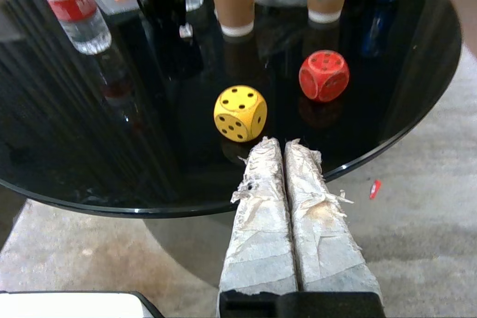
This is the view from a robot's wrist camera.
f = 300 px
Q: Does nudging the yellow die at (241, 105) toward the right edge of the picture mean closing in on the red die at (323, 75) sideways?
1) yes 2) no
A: 1)
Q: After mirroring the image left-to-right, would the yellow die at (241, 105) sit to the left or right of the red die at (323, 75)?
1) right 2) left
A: 1)
